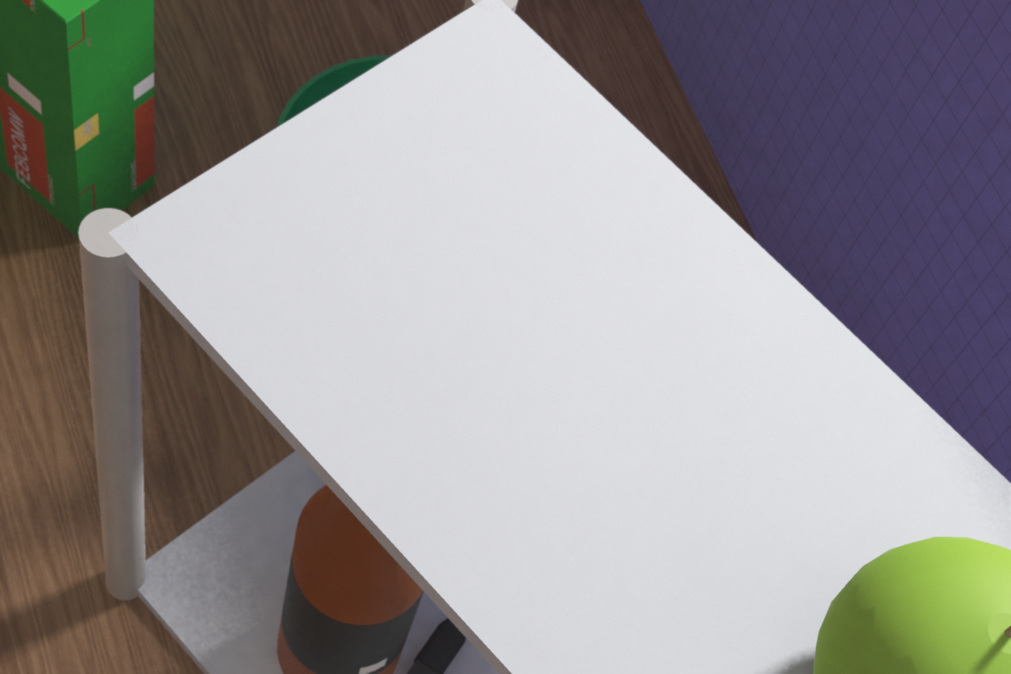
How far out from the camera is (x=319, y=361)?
1.860 ft

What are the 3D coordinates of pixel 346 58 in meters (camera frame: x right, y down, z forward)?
(-0.095, -0.167, 1.034)

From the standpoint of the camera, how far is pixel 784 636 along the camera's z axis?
1.797 feet

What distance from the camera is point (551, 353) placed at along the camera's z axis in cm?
58.4

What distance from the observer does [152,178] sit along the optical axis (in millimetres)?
958

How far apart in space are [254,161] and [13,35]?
0.934ft

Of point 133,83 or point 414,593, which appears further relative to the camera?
point 133,83

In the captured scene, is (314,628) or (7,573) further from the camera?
(7,573)

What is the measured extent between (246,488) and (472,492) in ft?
1.141

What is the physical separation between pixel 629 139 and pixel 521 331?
94 millimetres

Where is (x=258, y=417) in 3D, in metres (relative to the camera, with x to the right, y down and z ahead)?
(-0.130, 0.043, 0.909)

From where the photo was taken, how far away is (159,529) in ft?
2.851

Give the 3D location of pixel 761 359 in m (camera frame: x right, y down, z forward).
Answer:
(0.088, 0.008, 0.597)

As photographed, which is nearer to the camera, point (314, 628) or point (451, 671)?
point (314, 628)

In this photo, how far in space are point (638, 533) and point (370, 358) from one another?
0.344 ft

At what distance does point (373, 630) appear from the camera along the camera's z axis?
0.740 metres

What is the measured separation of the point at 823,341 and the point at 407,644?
33.1 centimetres

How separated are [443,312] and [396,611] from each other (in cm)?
19.3

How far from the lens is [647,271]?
60.7 cm

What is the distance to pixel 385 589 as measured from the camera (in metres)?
0.708

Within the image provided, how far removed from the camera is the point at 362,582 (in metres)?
0.703
